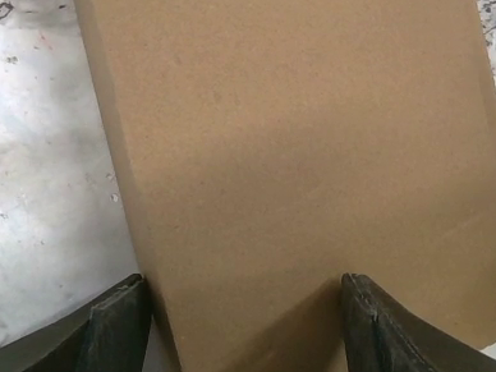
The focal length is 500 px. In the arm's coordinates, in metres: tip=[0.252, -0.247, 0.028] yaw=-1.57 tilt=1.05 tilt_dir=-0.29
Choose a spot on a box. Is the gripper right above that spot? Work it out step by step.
Box: pixel (289, 67)
Where the gripper would land: (246, 286)
Error right in the image ≈ 0.007 m
Error up in the image ≈ 0.063 m
Image right, in the arm's axes = (cos(yaw), sin(yaw)) = (cos(-1.57), sin(-1.57)) = (0.001, -1.000)
Image up, in the arm's axes = (-sin(yaw), cos(yaw)) = (1.000, 0.001)
Move = error right × image right + error up × image up = 0.007 × (0.001, -1.000) + 0.063 × (1.000, 0.001) = (0.063, -0.007) m
Target = tip + move = (0.252, -0.247) + (0.063, -0.007) = (0.315, -0.254) m
Distance to move = √(0.063² + (-0.007)²) = 0.063 m
Lined up (within 0.02 m)? 0.063 ≥ 0.02, so no
